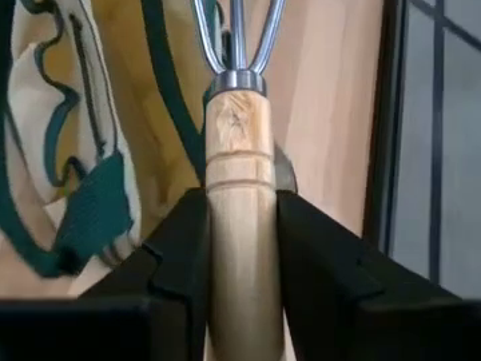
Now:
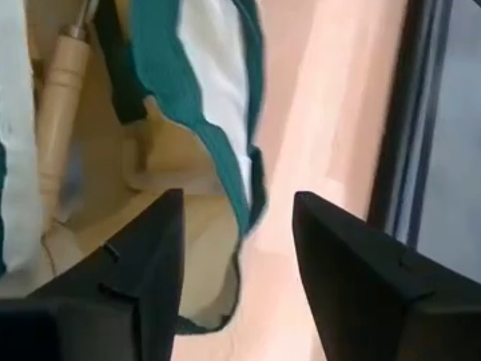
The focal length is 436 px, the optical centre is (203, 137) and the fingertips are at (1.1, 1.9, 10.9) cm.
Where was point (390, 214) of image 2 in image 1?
[381, 241]
